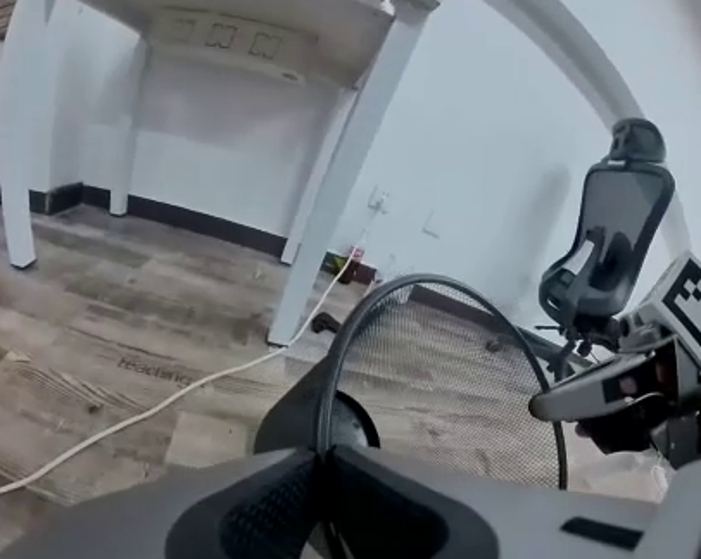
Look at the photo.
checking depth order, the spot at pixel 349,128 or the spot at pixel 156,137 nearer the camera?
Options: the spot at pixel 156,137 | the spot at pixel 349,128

the spot at pixel 349,128

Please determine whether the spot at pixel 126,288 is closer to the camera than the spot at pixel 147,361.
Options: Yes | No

No

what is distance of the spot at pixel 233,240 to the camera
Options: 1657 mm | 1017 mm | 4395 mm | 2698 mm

1017 mm

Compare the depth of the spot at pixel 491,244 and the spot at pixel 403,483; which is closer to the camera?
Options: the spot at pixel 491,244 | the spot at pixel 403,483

the spot at pixel 403,483

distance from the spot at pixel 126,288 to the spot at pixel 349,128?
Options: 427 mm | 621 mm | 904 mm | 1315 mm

621 mm

